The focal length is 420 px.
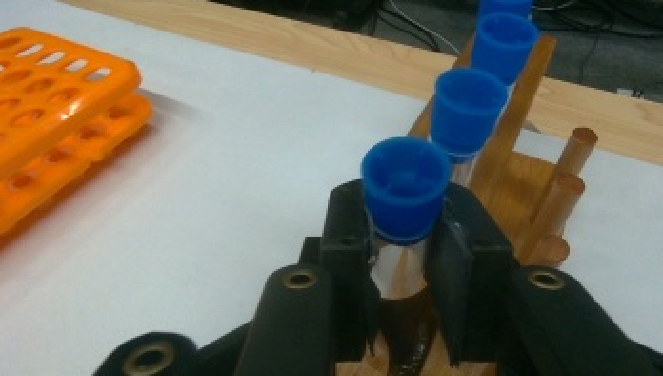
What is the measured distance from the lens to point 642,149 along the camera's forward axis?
0.270m

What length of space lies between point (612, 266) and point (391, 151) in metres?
0.177

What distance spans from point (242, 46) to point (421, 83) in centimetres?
17.8

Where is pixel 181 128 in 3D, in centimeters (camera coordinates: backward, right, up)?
(-29.4, -10.3, 4.1)

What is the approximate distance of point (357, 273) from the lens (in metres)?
0.073

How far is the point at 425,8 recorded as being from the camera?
1.720m

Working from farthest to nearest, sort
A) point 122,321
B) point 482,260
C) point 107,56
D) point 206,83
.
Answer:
point 206,83, point 107,56, point 122,321, point 482,260

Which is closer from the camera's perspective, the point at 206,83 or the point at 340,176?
the point at 340,176

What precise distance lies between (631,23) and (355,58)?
1.684 meters

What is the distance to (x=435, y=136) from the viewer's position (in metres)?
0.099

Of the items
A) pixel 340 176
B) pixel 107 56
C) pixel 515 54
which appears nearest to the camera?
pixel 515 54

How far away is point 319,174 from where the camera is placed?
25.3 cm

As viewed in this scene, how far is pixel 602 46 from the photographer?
4.697 feet

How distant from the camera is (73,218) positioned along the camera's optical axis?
0.247m

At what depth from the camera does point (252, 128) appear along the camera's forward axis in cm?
28.7

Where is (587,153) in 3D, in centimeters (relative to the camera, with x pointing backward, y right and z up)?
(-15.3, 9.9, 1.3)

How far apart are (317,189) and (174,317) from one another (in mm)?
100

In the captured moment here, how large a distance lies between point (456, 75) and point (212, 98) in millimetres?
252

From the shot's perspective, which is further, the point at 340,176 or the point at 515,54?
the point at 340,176

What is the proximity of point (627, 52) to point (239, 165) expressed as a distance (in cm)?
164.9

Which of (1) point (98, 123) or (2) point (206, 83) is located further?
(2) point (206, 83)

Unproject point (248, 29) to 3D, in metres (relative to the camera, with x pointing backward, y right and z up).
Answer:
(-0.426, -0.083, 0.160)

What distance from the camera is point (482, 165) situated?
0.417ft
